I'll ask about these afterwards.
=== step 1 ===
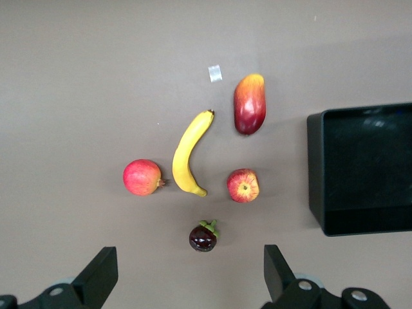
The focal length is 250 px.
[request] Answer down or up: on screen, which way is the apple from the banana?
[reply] Down
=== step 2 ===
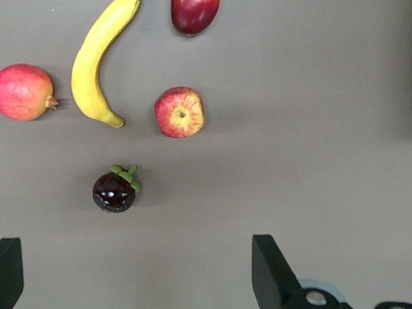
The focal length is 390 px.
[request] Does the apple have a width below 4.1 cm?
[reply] No
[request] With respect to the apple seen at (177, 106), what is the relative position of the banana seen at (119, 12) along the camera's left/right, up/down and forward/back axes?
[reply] Left 7.7 cm, then up 12.3 cm, then back 0.1 cm
